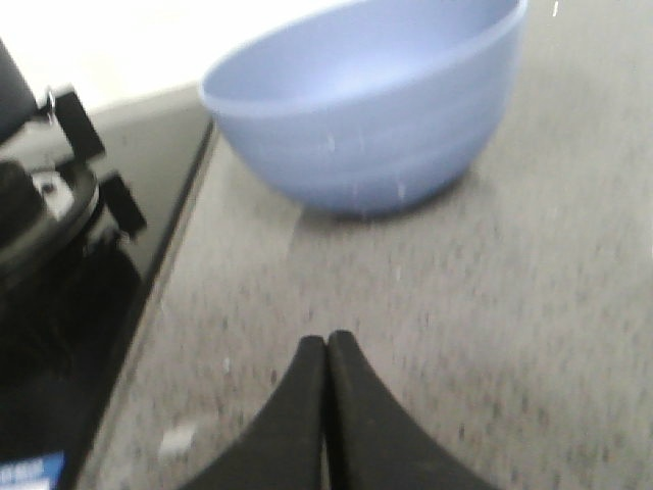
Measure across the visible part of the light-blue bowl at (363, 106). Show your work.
True span ~ 12.3 cm
Edge pixels: (206, 107), (505, 107)
Apparent span = 505 - 206 = 299 px
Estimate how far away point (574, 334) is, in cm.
16.1
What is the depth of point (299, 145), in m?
0.183
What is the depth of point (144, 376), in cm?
19.6
